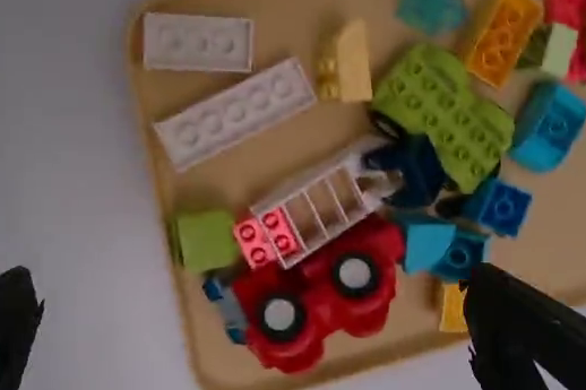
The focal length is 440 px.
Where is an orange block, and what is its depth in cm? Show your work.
Location: (502, 34)
Opposite edges: (473, 20), (524, 48)
Apparent span = sqrt((524 - 473)**2 + (48 - 20)**2) = 58 px
Actual span ~ 3.8 cm
Depth = focal length * actual span / apparent span = 440 * 3.8 / 58 = 28.8 cm
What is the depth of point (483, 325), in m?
0.088
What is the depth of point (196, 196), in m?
0.278
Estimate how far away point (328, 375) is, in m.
0.306
